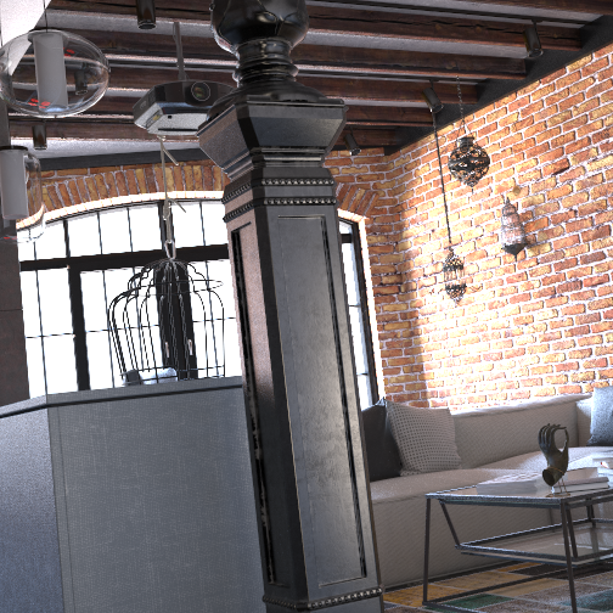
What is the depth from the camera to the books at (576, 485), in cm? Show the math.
Opposite edges: (555, 485), (609, 487)
True size across the line of sight ≈ 17.5 cm
Size in the image = √((609 - 555)² + (487 - 485)²) = 54 px
Focal length ≈ 1080 px
Distance from the camera = focal length × true size / size in the image = 1080 × 17.5 / 54 = 350.0 cm
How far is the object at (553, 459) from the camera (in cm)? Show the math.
Opposite edges: (549, 424), (553, 486)
True size across the line of sight ≈ 19.7 cm
Size in the image = √((553 - 549)² + (486 - 424)²) = 62 px
Distance from the camera = focal length × true size / size in the image = 1080 × 19.7 / 62 = 343.2 cm
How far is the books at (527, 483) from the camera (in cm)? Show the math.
Opposite edges: (476, 485), (565, 483)
True size across the line of sight ≈ 31.6 cm
Size in the image = √((565 - 476)² + (485 - 483)²) = 89 px
Distance from the camera = focal length × true size / size in the image = 1080 × 31.6 / 89 = 383.5 cm
